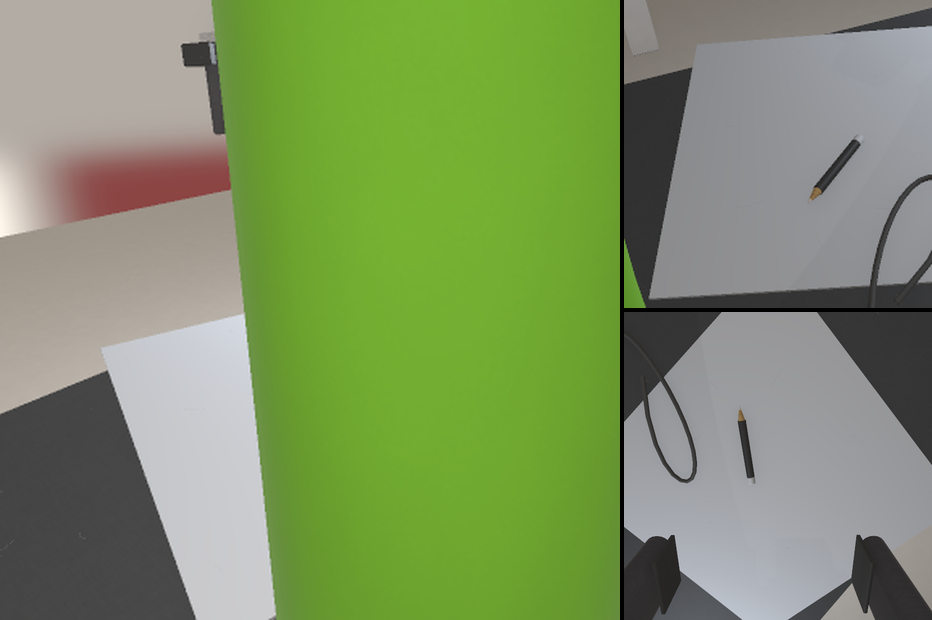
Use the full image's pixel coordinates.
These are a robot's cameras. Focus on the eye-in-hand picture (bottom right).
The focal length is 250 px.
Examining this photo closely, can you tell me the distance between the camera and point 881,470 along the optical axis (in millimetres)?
365

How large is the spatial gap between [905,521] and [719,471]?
30.0 centimetres

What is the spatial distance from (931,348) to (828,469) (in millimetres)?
203

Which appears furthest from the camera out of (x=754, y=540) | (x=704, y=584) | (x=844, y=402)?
(x=704, y=584)

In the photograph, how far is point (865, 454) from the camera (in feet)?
1.171

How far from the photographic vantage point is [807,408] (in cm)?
33.7

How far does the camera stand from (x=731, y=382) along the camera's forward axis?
12.88 inches

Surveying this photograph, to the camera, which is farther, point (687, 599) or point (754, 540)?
point (687, 599)

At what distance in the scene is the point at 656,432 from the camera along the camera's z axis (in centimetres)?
35.1

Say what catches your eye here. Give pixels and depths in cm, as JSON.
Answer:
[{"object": "marker", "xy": [746, 448], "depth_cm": 34.5}]

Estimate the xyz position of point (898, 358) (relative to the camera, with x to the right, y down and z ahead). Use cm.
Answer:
(15.4, -13.8, 31.7)

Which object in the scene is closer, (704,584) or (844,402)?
(844,402)

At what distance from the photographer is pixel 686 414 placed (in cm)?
34.2

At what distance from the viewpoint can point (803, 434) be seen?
1.144 feet

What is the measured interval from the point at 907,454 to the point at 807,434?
14.8 cm

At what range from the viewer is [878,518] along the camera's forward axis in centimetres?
39.1

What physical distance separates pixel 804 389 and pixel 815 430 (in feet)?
0.190

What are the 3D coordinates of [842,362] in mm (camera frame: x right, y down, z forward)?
(83, -134, 317)
